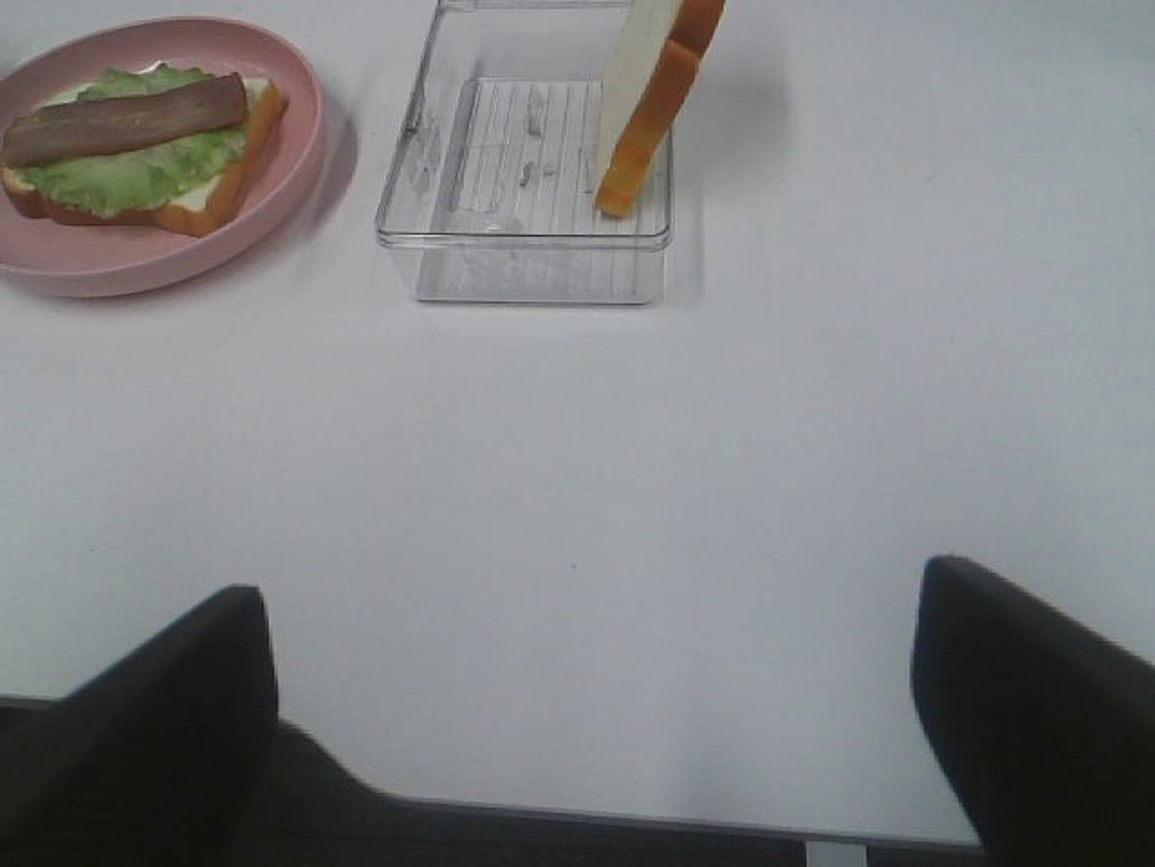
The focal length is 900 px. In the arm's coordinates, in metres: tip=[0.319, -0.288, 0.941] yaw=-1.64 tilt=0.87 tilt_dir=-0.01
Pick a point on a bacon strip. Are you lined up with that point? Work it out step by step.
Bacon strip: at (118, 125)
Spot straight below the gripper: (602, 793)
Error right in the picture ~ -0.238 m
Error up in the picture ~ 0.311 m
Picture right, in the arm's axes = (cos(yaw), sin(yaw)) = (cos(-1.64), sin(-1.64)) = (-0.069, -0.998)
Picture up, in the arm's axes = (-sin(yaw), cos(yaw)) = (0.998, -0.069)
Move = error right * picture right + error up * picture up = -0.238 * (-0.069, -0.998) + 0.311 * (0.998, -0.069) = (0.327, 0.216) m
Goal = tip + move = (0.319, -0.288) + (0.327, 0.216) = (0.646, -0.072) m
Length of the move = sqrt(0.327**2 + 0.216**2) = 0.392 m
Lined up (within 0.02 m)? 0.392 >= 0.02, so no
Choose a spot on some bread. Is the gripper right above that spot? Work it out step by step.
Bread: at (668, 35)
Spot straight below the gripper: (602, 793)
Error right in the picture ~ 0.033 m
Error up in the picture ~ 0.282 m
Picture right, in the arm's axes = (cos(yaw), sin(yaw)) = (cos(-1.64), sin(-1.64)) = (-0.069, -0.998)
Picture up, in the arm's axes = (-sin(yaw), cos(yaw)) = (0.998, -0.069)
Move = error right * picture right + error up * picture up = 0.033 * (-0.069, -0.998) + 0.282 * (0.998, -0.069) = (0.279, -0.052) m
Goal = tip + move = (0.319, -0.288) + (0.279, -0.052) = (0.598, -0.340) m
Length of the move = sqrt(0.279**2 + (-0.052)**2) = 0.284 m
Lined up (within 0.02 m)? 0.284 >= 0.02, so no
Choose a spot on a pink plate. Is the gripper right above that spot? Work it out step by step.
Pink plate: at (58, 261)
Spot straight below the gripper: (602, 793)
Error right in the picture ~ -0.267 m
Error up in the picture ~ 0.249 m
Picture right, in the arm's axes = (cos(yaw), sin(yaw)) = (cos(-1.64), sin(-1.64)) = (-0.069, -0.998)
Picture up, in the arm's axes = (-sin(yaw), cos(yaw)) = (0.998, -0.069)
Move = error right * picture right + error up * picture up = -0.267 * (-0.069, -0.998) + 0.249 * (0.998, -0.069) = (0.267, 0.249) m
Goal = tip + move = (0.319, -0.288) + (0.267, 0.249) = (0.586, -0.039) m
Length of the move = sqrt(0.267**2 + 0.249**2) = 0.365 m
Lined up (within 0.02 m)? 0.365 >= 0.02, so no
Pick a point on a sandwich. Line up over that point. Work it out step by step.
Sandwich: at (157, 149)
Spot straight below the gripper: (602, 793)
Error right in the picture ~ -0.217 m
Error up in the picture ~ 0.299 m
Picture right, in the arm's axes = (cos(yaw), sin(yaw)) = (cos(-1.64), sin(-1.64)) = (-0.069, -0.998)
Picture up, in the arm's axes = (-sin(yaw), cos(yaw)) = (0.998, -0.069)
Move = error right * picture right + error up * picture up = -0.217 * (-0.069, -0.998) + 0.299 * (0.998, -0.069) = (0.313, 0.196) m
Goal = tip + move = (0.319, -0.288) + (0.313, 0.196) = (0.632, -0.092) m
Length of the move = sqrt(0.313**2 + 0.196**2) = 0.369 m
Lined up before the move (within 0.02 m)? 0.369 >= 0.02, so no
